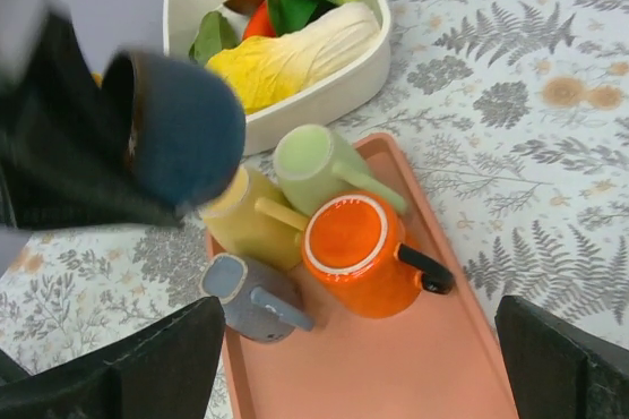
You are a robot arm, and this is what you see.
Planning a pinch grasp: is the orange mug at pixel 365,261 narrower than the 0.04 metres finger gap? Yes or no?
No.
closest to cam between the white bowl at pixel 292,111 and the tray at pixel 376,413?
The tray.
What distance is there between the green mug at pixel 322,168 and the tray at pixel 376,413, in m? A rough figure will do.
Approx. 0.21 metres.
I need the length of the orange mug at pixel 365,261. I need it in m. A rough figure will do.
Approx. 0.12 metres.
If I'm looking through this camera, how far away is the green mug at pixel 322,168, in m? A rough figure will do.
Approx. 0.40 metres.
